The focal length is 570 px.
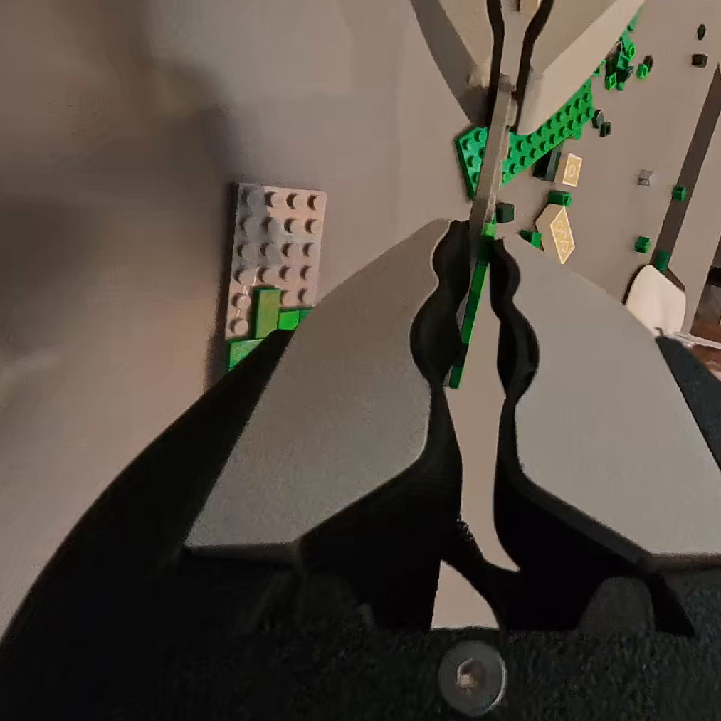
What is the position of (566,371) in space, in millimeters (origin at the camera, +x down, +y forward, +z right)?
(1, 84, 32)

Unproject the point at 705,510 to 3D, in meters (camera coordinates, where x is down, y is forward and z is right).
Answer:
(0.017, 0.063, 0.041)

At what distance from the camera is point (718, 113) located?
439 millimetres

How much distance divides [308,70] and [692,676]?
18.1 centimetres

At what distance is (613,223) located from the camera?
35.9cm

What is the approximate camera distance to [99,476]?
0.18 meters

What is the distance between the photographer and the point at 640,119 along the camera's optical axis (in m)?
0.34

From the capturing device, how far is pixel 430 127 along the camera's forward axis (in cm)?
21.9

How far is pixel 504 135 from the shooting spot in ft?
0.39

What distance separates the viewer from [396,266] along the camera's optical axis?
0.360ft

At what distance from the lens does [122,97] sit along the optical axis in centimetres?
14.9

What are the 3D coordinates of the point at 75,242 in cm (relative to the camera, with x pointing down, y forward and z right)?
(-3.2, 15.6, -6.7)

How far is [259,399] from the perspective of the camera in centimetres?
8.8
